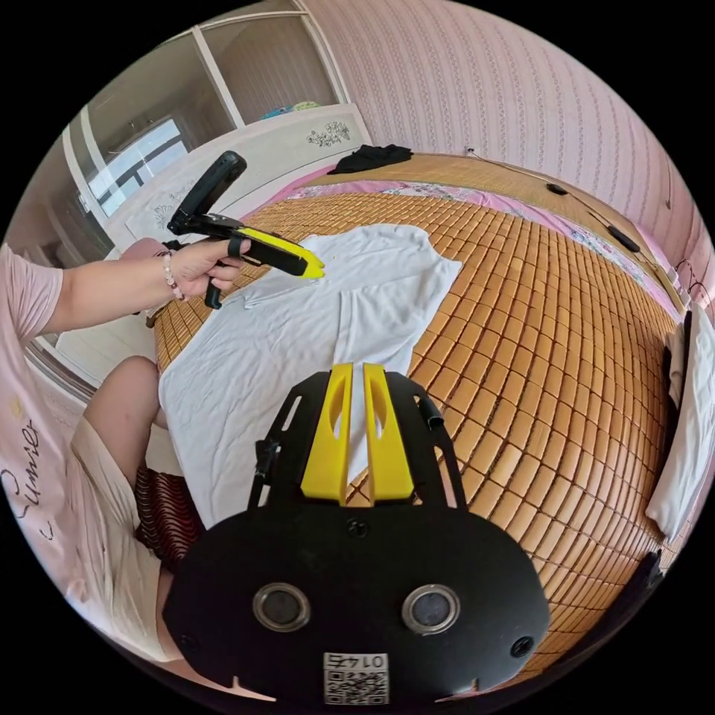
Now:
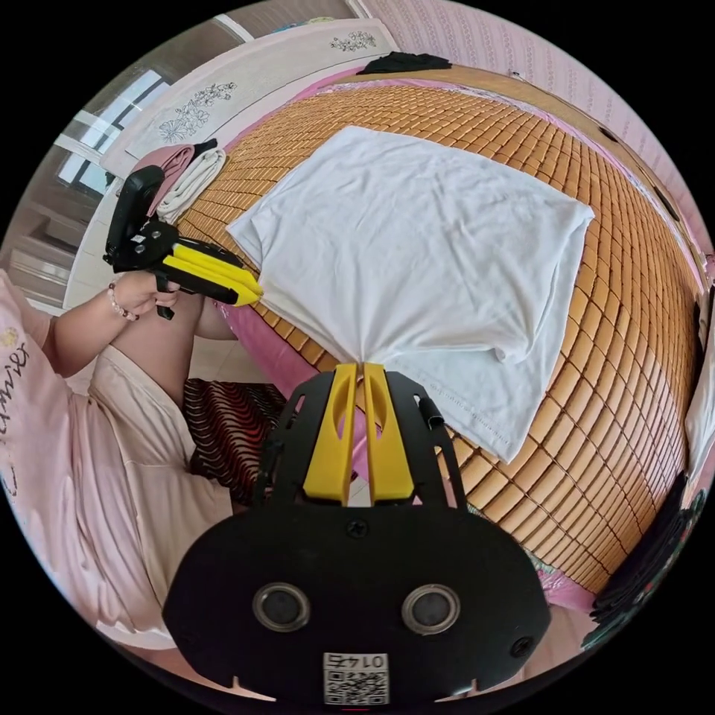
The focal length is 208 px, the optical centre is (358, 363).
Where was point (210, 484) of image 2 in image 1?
[148, 551]
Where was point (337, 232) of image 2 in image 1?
[231, 383]
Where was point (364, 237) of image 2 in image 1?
[245, 392]
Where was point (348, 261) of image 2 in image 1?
[232, 413]
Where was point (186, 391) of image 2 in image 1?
[138, 478]
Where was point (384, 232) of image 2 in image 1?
[258, 390]
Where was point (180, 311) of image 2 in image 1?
[140, 409]
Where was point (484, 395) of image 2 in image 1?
hidden
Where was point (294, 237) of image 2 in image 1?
[208, 379]
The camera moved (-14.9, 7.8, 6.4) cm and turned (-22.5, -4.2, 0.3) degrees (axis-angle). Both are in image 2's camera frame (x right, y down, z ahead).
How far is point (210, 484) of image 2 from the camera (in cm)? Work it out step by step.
In image 1: (148, 551)
Lens distortion: too large to triangulate
Estimated depth ≈ 22.2 cm
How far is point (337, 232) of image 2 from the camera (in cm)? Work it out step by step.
In image 1: (231, 383)
Lens distortion: too large to triangulate
Estimated depth ≈ 22.8 cm
